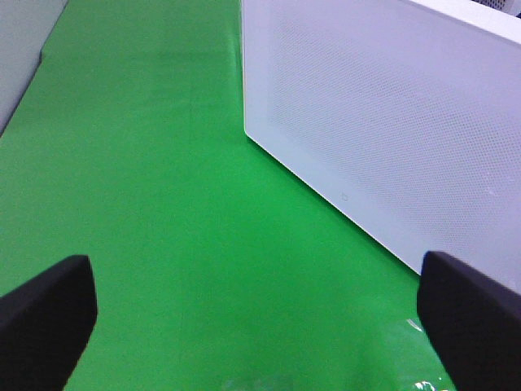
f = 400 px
The side offset from the fingertips to the green cloth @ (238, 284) works out to 1.8 centimetres left.
To be level with the green cloth, the gripper must still advance 24.7 centimetres.
